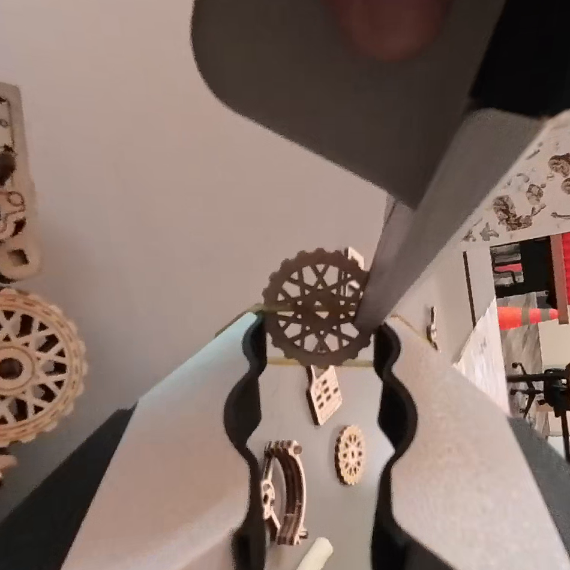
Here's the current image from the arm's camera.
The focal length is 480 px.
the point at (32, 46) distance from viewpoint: 15.3 cm
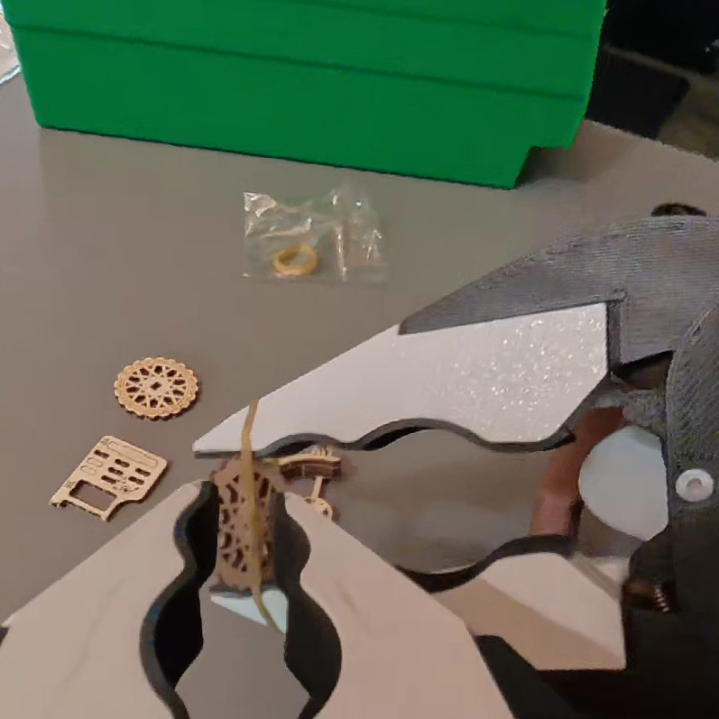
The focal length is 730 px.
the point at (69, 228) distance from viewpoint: 36.8 cm
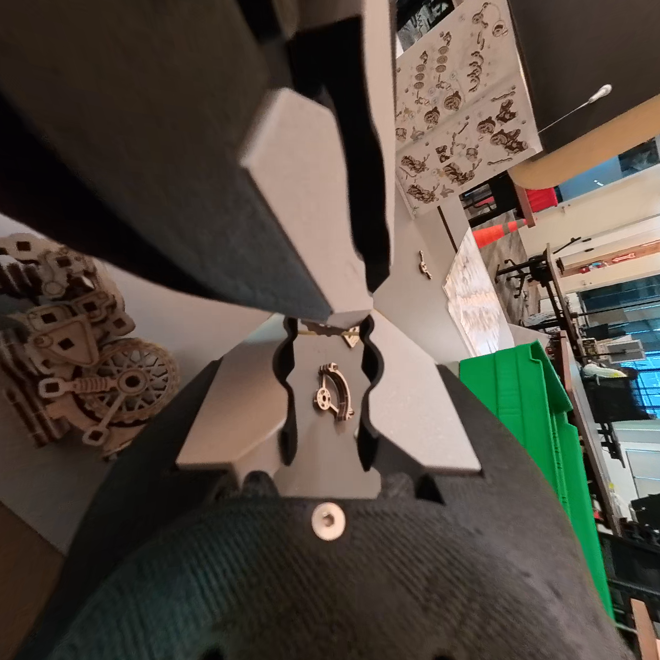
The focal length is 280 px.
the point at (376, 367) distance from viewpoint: 10.0 cm
